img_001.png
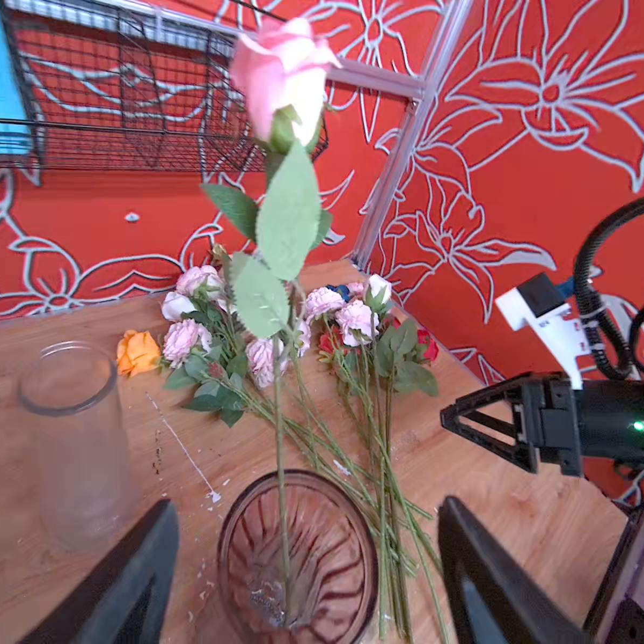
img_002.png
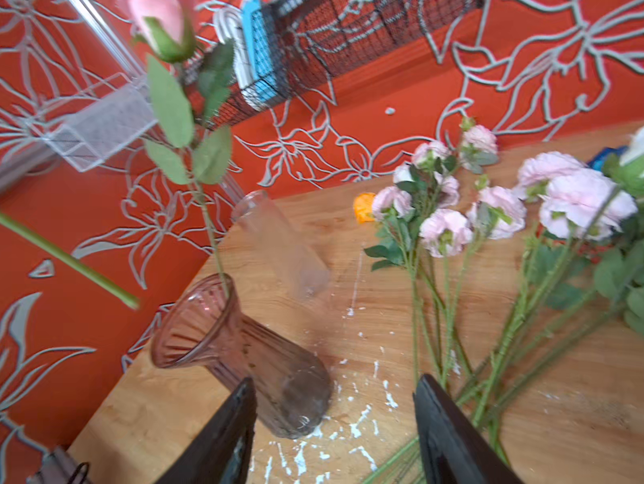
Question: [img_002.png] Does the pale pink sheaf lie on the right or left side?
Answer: right

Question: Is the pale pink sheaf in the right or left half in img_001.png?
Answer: left

